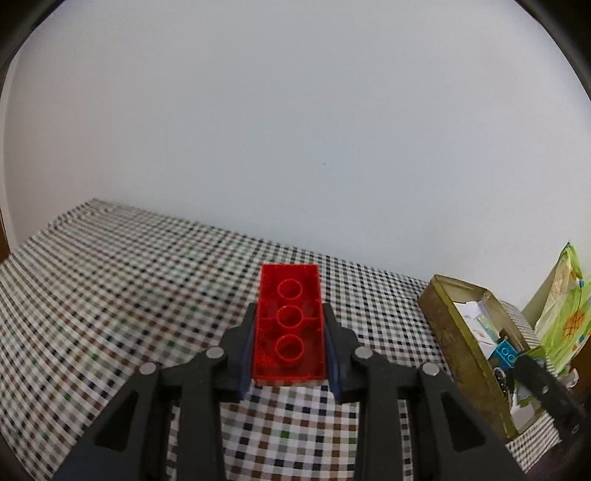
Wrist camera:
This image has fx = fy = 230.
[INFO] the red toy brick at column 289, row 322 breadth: 1.3 inches.
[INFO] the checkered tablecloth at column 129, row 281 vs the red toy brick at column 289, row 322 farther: The checkered tablecloth.
